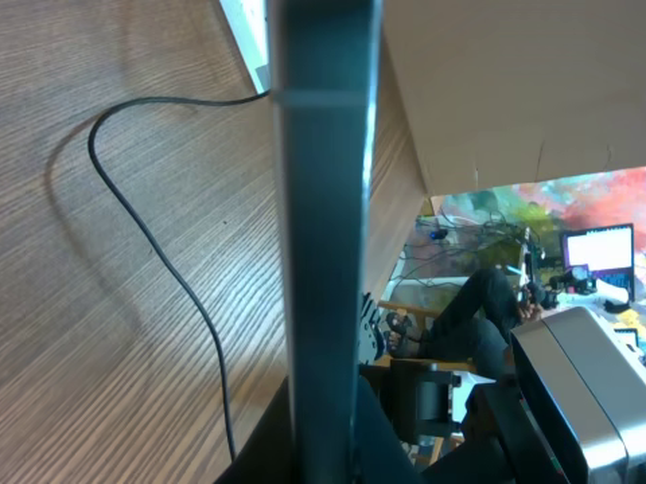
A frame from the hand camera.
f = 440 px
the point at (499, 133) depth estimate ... 31.7 in
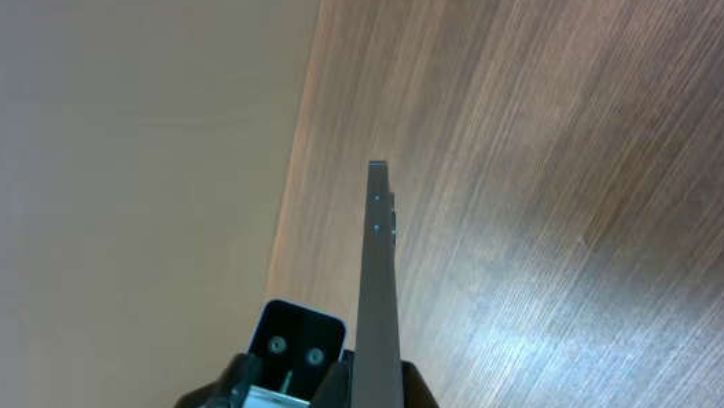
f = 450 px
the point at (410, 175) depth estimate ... 18.0 in
